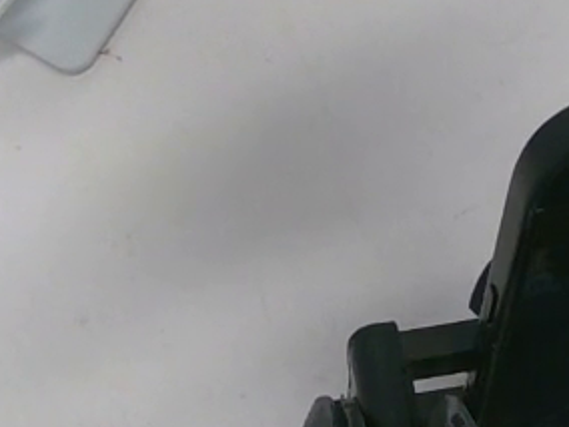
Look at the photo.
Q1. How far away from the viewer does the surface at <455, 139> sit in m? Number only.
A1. 0.383

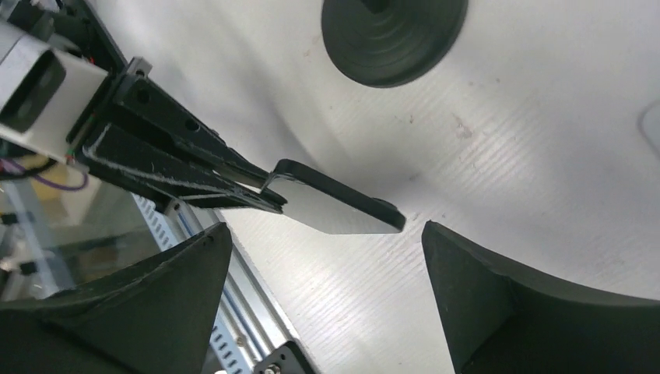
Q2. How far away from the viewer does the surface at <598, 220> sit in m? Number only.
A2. 0.197

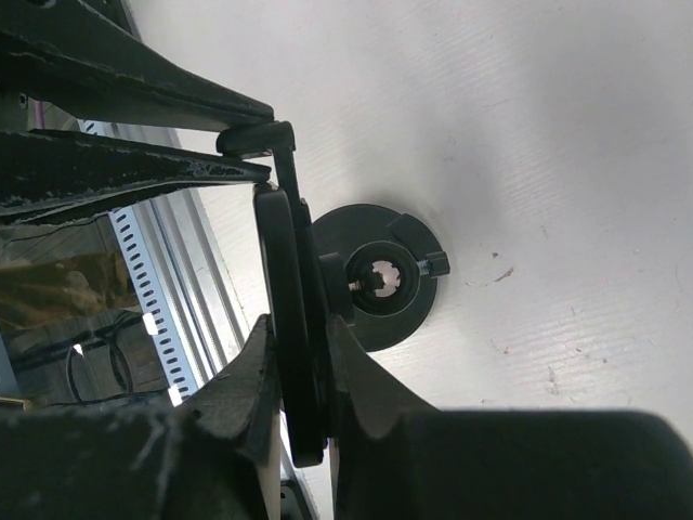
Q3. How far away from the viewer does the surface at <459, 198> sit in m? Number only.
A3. 0.351

